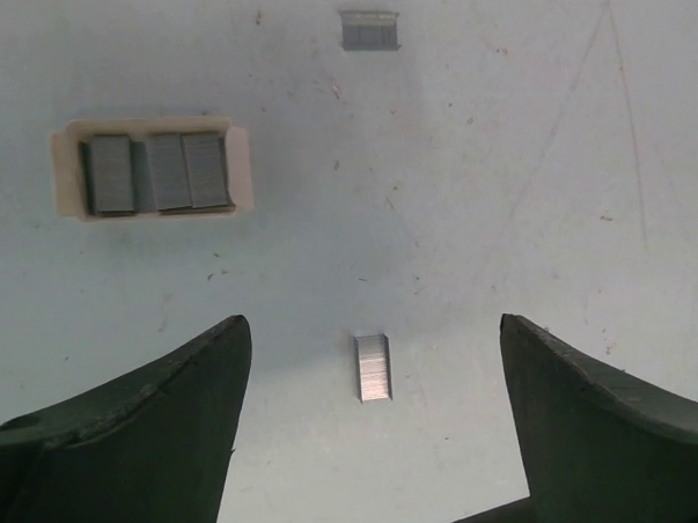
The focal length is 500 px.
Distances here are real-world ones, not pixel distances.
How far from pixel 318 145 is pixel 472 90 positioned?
69 mm

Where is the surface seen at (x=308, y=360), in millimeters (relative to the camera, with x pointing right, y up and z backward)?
(-16, -40, -200)

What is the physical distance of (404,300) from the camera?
205 mm

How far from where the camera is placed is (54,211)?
0.186m

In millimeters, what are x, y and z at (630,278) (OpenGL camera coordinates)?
(129, -8, -219)

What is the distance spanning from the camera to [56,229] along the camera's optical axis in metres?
0.186

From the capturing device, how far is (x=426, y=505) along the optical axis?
0.209 meters

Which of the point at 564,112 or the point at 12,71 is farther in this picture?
the point at 564,112

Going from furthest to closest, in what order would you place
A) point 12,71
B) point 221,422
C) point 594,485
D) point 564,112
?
1. point 564,112
2. point 12,71
3. point 221,422
4. point 594,485

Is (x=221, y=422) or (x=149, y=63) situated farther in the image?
(x=149, y=63)

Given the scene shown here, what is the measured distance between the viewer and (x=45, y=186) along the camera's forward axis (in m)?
0.185

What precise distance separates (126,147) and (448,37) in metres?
0.133

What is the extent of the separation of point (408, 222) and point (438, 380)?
0.068 m

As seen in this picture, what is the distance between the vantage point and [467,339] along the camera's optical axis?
209mm

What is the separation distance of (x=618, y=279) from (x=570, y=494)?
152mm

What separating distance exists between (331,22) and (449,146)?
0.068 metres

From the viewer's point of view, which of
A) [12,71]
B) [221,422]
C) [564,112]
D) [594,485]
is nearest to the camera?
[594,485]

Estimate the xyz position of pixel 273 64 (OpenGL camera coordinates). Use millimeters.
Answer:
(-29, 76, -195)

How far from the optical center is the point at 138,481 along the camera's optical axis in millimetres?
82

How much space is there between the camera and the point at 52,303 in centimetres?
18.6

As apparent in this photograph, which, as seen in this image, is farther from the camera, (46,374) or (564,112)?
(564,112)

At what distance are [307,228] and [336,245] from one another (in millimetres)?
13

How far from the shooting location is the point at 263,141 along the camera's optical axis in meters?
0.195
